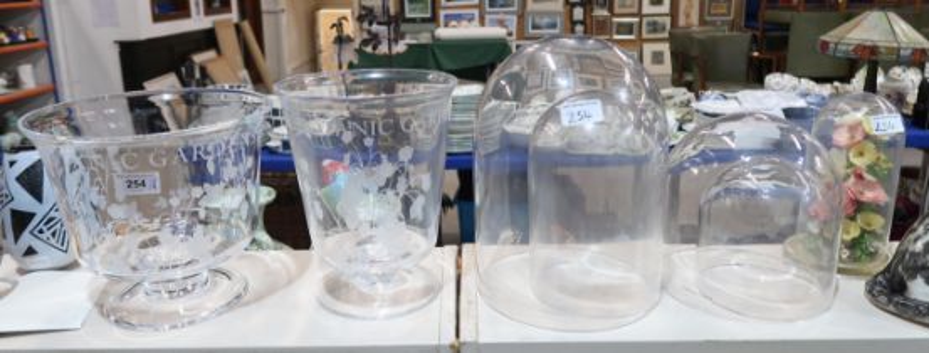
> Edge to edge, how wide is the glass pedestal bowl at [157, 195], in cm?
Close to 24.0 cm.
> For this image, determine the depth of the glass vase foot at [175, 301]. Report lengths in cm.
Close to 105.9 cm.
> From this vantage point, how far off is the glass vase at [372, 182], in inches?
About 39.8 in from the camera.
